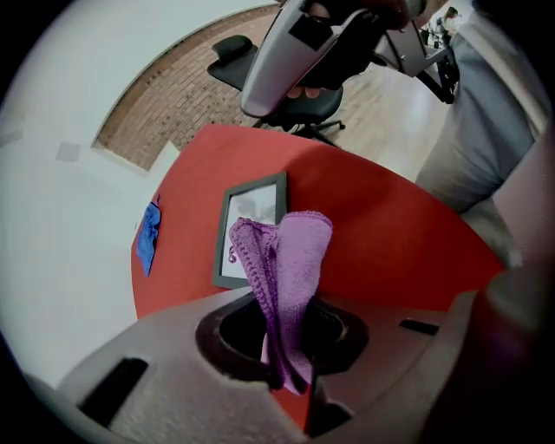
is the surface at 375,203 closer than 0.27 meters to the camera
Yes.
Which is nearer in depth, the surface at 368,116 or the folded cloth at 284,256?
Closer: the folded cloth at 284,256
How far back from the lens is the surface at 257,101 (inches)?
Maybe 2.6 inches.
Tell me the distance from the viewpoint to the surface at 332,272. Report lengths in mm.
Close to 122 millimeters.
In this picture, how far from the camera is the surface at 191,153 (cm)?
It's roughly 42.8 centimeters from the lens.
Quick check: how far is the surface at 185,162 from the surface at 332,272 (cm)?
About 57.7 centimeters.
